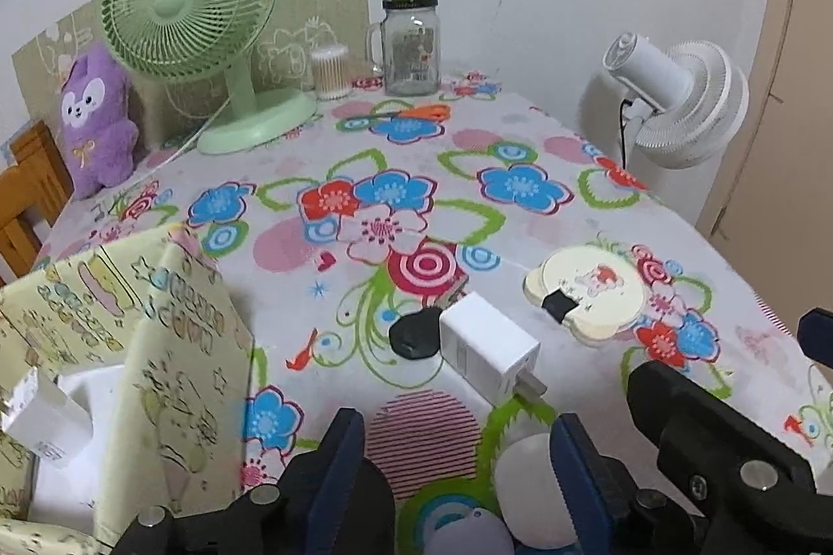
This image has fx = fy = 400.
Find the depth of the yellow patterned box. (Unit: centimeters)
12.5cm
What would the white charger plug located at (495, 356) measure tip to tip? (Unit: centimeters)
6.2cm
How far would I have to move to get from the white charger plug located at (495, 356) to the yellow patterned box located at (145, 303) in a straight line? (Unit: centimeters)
15.3cm
